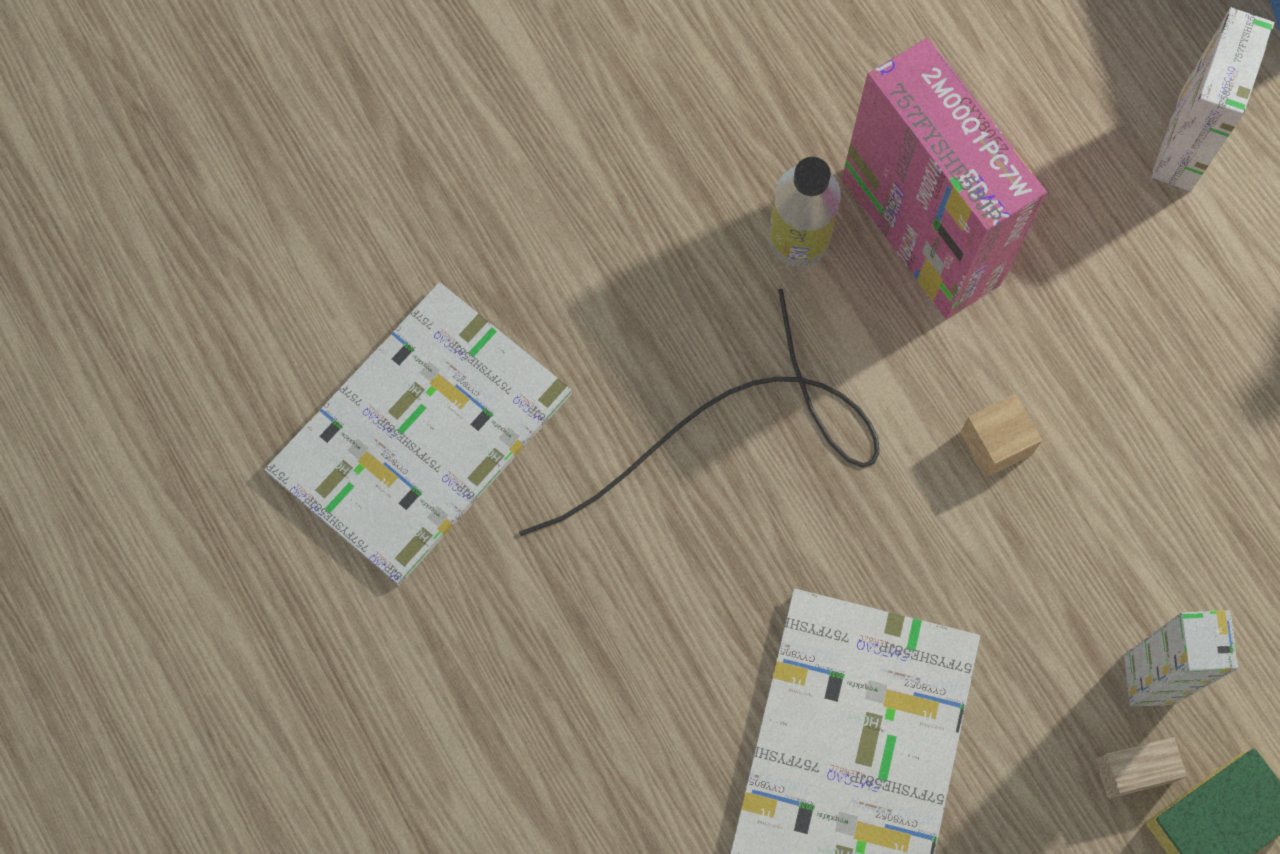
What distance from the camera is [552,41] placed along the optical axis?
5.904ft

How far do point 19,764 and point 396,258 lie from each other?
536 millimetres

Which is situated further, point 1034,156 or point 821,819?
point 1034,156

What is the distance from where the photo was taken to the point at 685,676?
5.354ft

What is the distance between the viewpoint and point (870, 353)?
5.621 ft

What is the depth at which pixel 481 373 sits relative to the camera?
1.694 meters

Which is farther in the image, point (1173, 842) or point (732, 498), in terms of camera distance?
point (732, 498)

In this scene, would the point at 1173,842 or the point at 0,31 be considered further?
the point at 0,31

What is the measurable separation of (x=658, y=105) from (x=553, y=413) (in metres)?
0.308

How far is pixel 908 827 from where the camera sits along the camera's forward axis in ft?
5.189

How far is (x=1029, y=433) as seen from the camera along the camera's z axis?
5.396 ft

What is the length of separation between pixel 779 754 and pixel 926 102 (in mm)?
540

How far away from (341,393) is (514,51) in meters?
0.363

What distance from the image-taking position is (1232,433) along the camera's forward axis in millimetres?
1693

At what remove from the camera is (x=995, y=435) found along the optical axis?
164.4cm

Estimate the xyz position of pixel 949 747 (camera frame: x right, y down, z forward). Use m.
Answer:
(0.254, 0.263, 1.600)

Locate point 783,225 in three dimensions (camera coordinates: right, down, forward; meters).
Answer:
(0.122, -0.172, 1.667)
